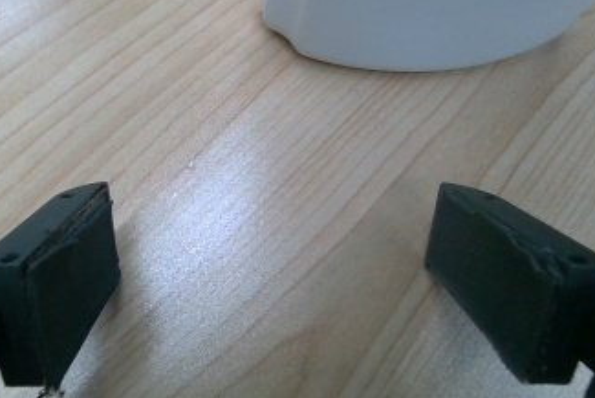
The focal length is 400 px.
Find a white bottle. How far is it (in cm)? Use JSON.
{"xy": [368, 30], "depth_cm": 11.6}
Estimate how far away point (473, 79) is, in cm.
12.7
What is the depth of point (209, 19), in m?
0.135
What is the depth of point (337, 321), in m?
0.100
